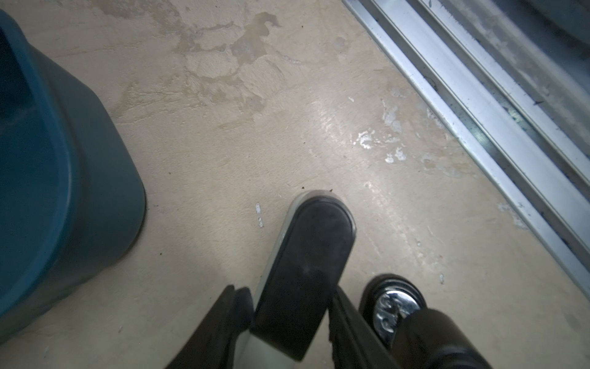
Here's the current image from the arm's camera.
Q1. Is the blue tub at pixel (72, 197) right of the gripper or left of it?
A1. left

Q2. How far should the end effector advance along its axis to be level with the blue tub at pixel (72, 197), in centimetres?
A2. 1.9 centimetres

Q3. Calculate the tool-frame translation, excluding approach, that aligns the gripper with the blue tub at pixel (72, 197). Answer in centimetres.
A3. 9.4 centimetres left, then 3.8 centimetres up

